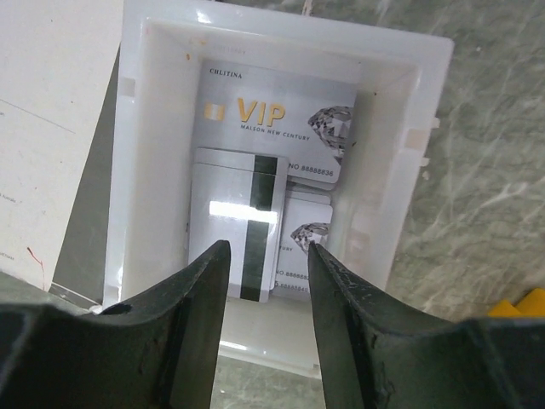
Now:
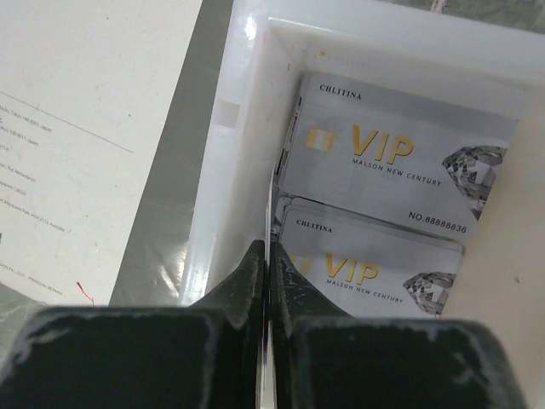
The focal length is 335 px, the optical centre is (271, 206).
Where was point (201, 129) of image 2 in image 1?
hidden
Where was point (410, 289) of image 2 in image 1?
[297, 238]
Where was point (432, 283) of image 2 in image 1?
[312, 232]
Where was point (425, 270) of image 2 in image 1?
[306, 222]
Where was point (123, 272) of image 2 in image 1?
[68, 237]
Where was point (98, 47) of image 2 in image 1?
[44, 45]
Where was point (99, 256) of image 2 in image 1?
[47, 224]
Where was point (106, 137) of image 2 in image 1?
[52, 120]
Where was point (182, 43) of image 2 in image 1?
[114, 44]
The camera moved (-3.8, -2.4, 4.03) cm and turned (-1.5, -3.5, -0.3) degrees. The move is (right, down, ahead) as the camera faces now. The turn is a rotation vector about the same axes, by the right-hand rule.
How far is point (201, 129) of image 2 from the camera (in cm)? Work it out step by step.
Match in image 1: hidden, so can't triangulate
Estimated depth ~ 16.8 cm
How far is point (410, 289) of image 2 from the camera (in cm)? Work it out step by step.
Match in image 1: (297, 238)
Lens distortion: small
With the camera's turn undone = (297, 238) rotated by (1.5, 3.5, 0.3) degrees = (317, 230)
Disparity in x = 317 - 410 = -93 px
Pixels from centre = 317 - 271 = 46 px
Depth = (focal length * move right - pixels from centre * move ahead) / disparity = (335 * (-3.8) - 46 * 4.03) / (-93) = (-1273 - 185.38) / (-93) = -1458.38 / (-93) = 15.7 cm
